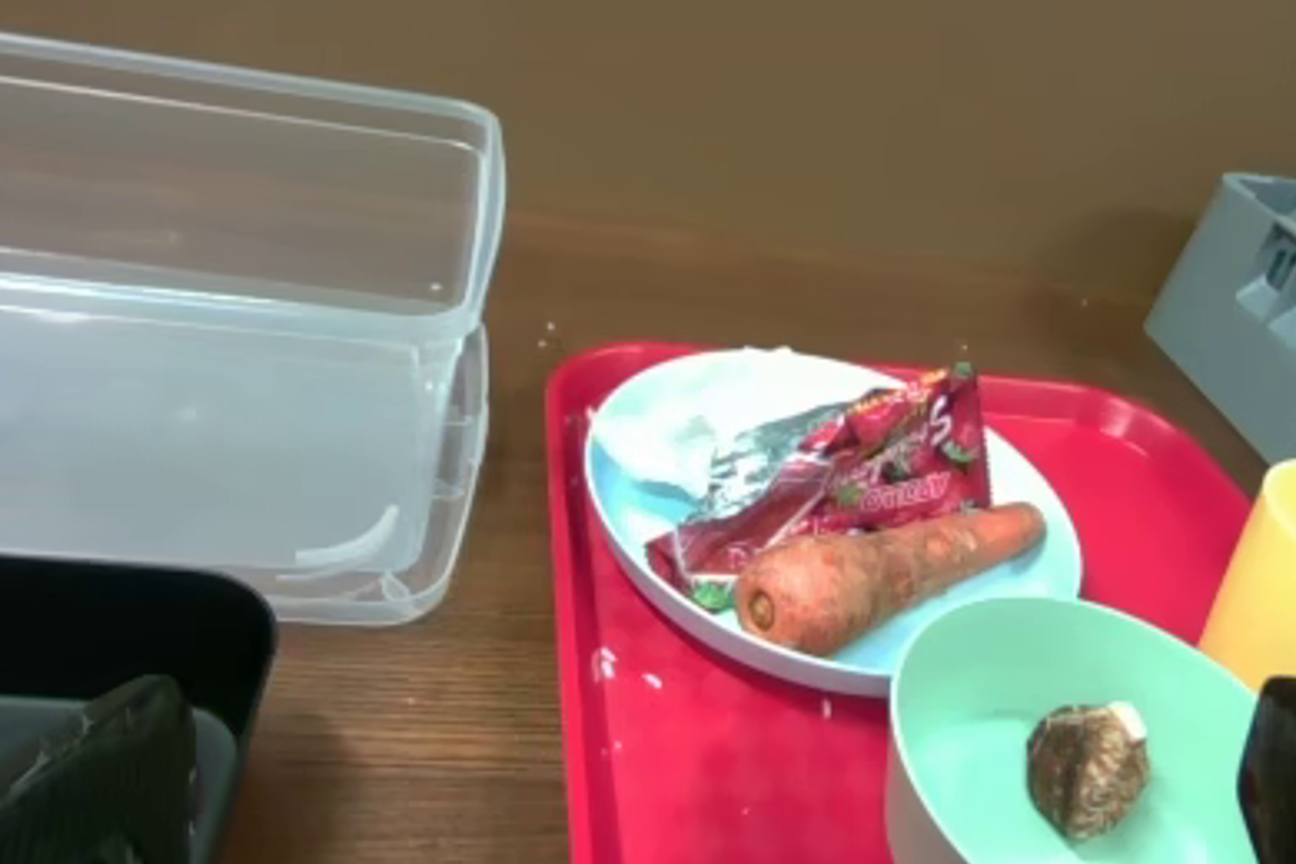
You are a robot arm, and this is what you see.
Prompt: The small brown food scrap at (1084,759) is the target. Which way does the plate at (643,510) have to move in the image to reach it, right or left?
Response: right

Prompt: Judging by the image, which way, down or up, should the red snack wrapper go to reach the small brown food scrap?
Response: down

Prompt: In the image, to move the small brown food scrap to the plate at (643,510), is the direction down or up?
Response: up

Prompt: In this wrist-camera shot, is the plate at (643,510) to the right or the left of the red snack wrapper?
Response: left

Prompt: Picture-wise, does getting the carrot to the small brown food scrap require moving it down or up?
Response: down

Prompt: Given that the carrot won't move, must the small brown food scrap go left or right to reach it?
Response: left

